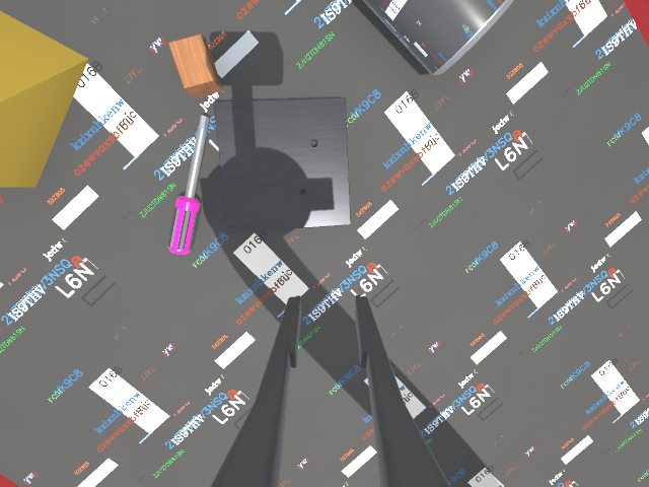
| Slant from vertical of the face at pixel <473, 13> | 64 degrees |
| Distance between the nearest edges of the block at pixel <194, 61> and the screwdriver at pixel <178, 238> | 0.016 m |
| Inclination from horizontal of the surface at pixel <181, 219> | 6 degrees |
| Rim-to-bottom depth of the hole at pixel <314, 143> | 0.007 m |
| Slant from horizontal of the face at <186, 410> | 0 degrees |
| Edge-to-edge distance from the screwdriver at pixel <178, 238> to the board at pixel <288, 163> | 0.005 m |
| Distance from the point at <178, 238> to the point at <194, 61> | 0.134 m |
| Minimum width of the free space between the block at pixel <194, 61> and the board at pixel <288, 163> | 0.010 m |
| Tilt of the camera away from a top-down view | 12 degrees |
